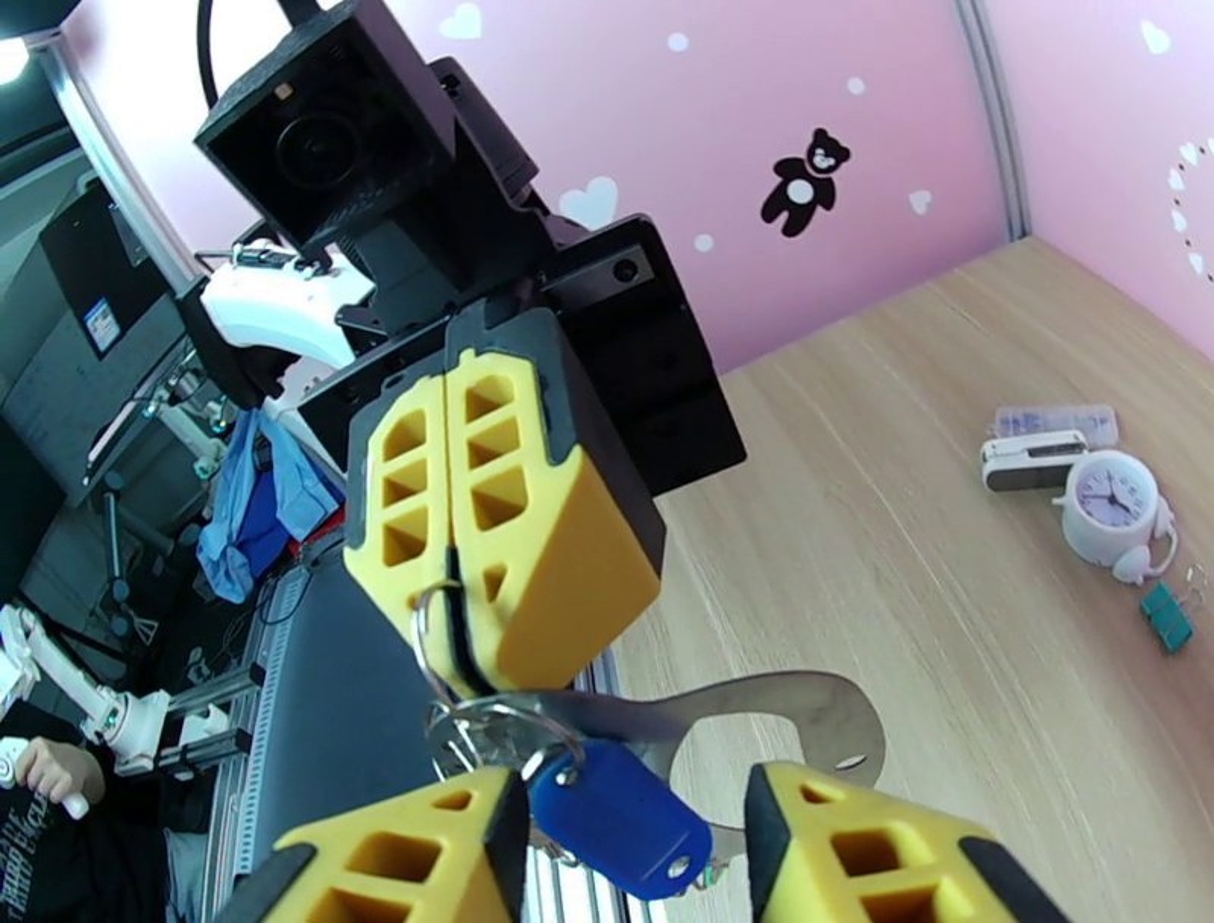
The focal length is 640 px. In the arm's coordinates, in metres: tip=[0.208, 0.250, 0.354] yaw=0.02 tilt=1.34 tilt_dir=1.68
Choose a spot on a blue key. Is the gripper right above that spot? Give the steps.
Blue key: at (615, 820)
Spot straight below the gripper: (681, 823)
Gap right in the picture ≈ -0.008 m
Gap up in the picture ≈ -0.001 m
Picture right, in the arm's axes = (cos(yaw), sin(yaw)) = (cos(0.02), sin(0.02)) = (1.000, 0.020)
Picture up, in the arm's axes = (-sin(yaw), cos(yaw)) = (-0.020, 1.000)
Move = gap right × picture right + gap up × picture up = -0.008 × (1.000, 0.020) + (-0.001) × (-0.020, 1.000) = (-0.008, -0.001) m
Target = tip + move = (0.208, 0.250) + (-0.008, -0.001) = (0.200, 0.249) m
Length of the move = √((-0.008)² + (-0.001)²) = 0.008 m
Lined up (within 0.02 m)? 0.008 < 0.02, so yes
